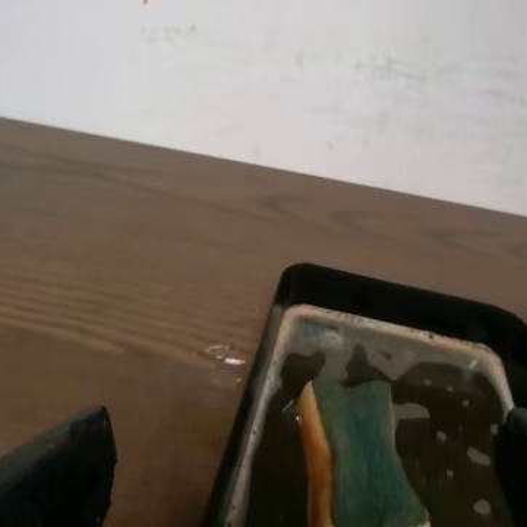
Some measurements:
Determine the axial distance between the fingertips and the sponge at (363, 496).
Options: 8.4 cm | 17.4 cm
8.4 cm
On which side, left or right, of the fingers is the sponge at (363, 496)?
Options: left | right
right
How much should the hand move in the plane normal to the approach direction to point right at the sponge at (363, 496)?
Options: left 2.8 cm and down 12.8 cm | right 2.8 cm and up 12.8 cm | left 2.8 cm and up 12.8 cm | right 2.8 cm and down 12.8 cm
right 2.8 cm and down 12.8 cm
